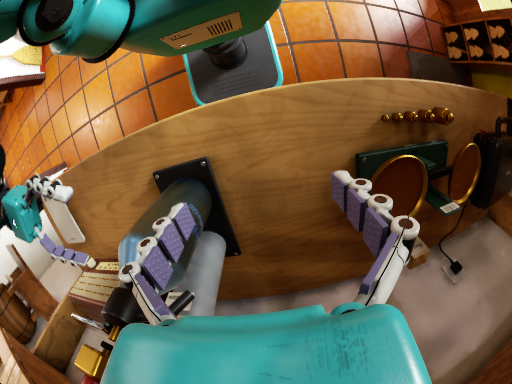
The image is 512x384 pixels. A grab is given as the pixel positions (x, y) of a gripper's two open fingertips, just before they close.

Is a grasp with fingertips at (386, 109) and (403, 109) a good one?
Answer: No

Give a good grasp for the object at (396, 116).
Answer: [[389, 105], [397, 129]]

